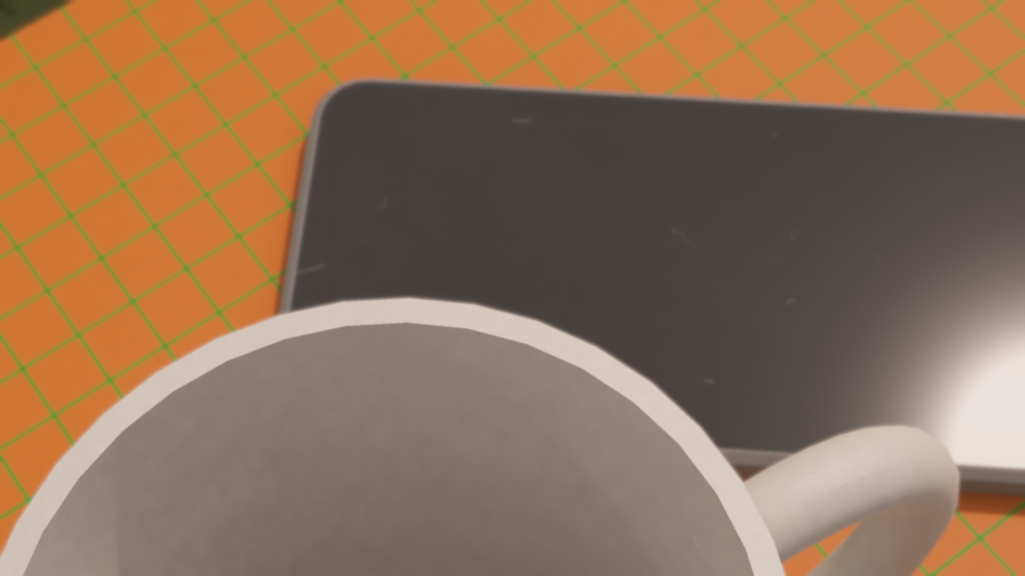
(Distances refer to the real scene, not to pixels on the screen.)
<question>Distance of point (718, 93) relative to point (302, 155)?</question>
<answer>about 7.9 centimeters</answer>
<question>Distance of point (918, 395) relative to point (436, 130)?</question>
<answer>about 9.7 centimeters</answer>
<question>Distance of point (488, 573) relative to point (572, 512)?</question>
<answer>about 3.8 centimeters</answer>
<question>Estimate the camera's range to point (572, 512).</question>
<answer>about 22.4 centimeters</answer>
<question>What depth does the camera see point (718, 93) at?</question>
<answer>about 32.9 centimeters</answer>
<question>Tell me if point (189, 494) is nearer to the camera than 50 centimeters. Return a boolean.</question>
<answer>true</answer>
